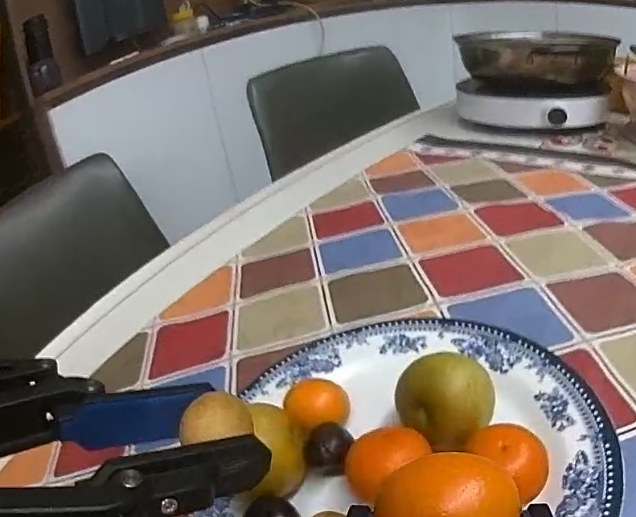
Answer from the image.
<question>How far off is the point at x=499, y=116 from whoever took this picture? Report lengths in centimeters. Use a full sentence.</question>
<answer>The distance from the camera to the point at x=499, y=116 is 65.7 centimeters.</answer>
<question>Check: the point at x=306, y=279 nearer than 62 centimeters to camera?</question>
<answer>Yes.</answer>
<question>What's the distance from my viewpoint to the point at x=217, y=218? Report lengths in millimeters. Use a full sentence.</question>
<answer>The distance from the camera to the point at x=217, y=218 is 606 millimeters.</answer>
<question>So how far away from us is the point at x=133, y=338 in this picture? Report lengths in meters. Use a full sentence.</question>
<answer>From where the picture was taken, the point at x=133, y=338 is about 0.410 meters away.</answer>
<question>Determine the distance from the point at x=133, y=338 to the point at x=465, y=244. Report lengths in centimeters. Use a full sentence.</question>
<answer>The vector from the point at x=133, y=338 to the point at x=465, y=244 has a length of 29.5 centimeters.</answer>
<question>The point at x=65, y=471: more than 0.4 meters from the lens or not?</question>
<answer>No.</answer>
